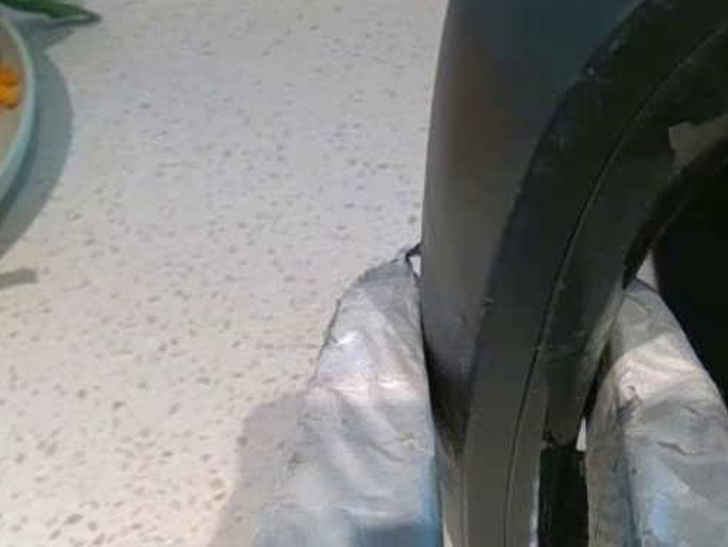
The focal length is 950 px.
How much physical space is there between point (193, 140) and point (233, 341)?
0.108 metres

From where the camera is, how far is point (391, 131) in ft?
1.317

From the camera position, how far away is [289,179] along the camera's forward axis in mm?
390

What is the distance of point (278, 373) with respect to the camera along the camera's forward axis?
33.2cm

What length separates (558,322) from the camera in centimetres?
9.8

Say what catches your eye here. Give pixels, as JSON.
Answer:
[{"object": "loop handle", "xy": [528, 169]}]

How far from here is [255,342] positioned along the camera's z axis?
0.341 metres

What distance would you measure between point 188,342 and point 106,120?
0.130 metres

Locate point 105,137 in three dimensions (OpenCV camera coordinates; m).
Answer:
(-0.110, -0.058, 0.415)

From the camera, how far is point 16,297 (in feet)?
1.192

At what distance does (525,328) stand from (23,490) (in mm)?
257

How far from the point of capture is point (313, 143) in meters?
0.402

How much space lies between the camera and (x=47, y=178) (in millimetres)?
402

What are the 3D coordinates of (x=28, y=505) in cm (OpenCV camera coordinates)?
(-10.9, 7.6, 30.7)

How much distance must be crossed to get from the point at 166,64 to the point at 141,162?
6.2cm
